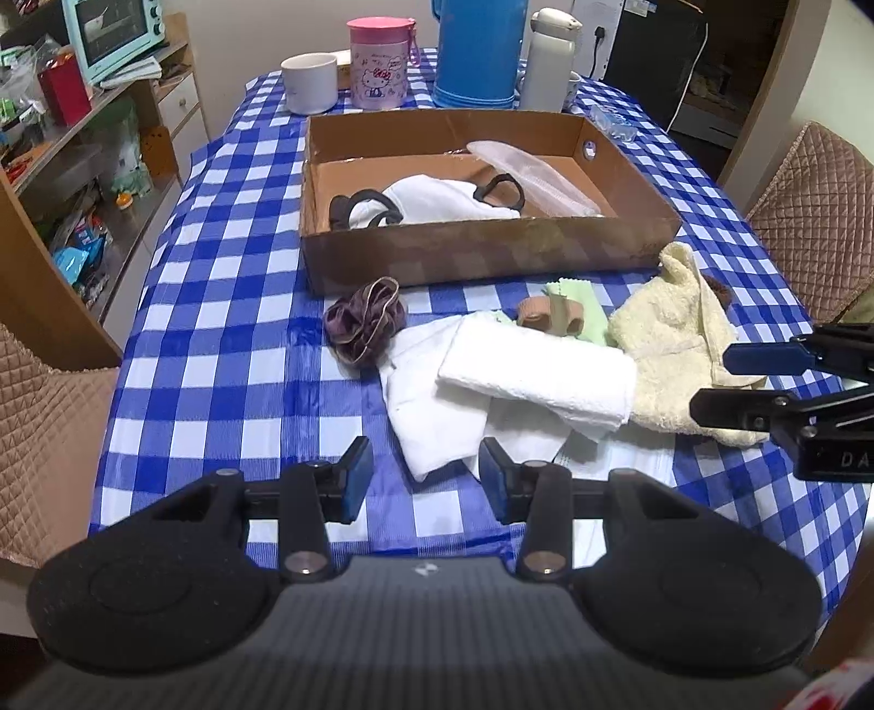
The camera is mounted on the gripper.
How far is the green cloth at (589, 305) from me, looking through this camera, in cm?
30.9 cm
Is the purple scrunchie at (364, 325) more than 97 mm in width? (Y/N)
N
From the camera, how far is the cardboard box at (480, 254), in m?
0.307 m
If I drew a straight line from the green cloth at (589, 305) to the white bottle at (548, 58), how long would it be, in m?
0.405 m
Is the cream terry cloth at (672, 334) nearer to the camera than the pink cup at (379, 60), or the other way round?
the cream terry cloth
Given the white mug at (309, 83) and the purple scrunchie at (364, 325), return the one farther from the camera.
the white mug
